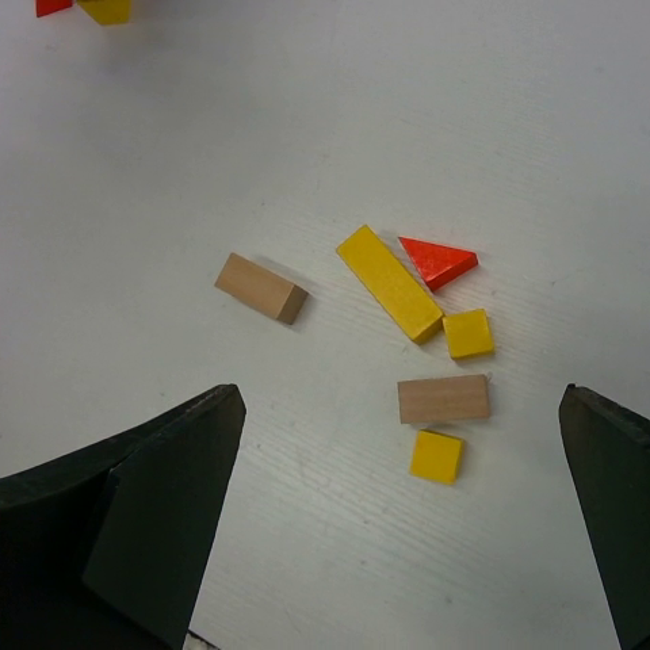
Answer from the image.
Q: If columns are counted from the image's left edge, is the red triangular wooden block seen at x=439, y=264's column number minus the separate tan block seen at x=262, y=290's negative or positive?
A: positive
Q: Where, right or left, would the red triangular wooden block seen at x=439, y=264 be in a left-right mirrored copy of the picture?
A: left
Q: If the separate tan block seen at x=262, y=290 and the yellow cube seen at x=436, y=457 swapped places, on which side of the yellow cube seen at x=436, y=457 would the separate tan block seen at x=262, y=290 then be in the image, right or left?
A: right
Q: Of the left or right border of the picture, which does the yellow cube seen at x=436, y=457 sit nearer to?
A: right
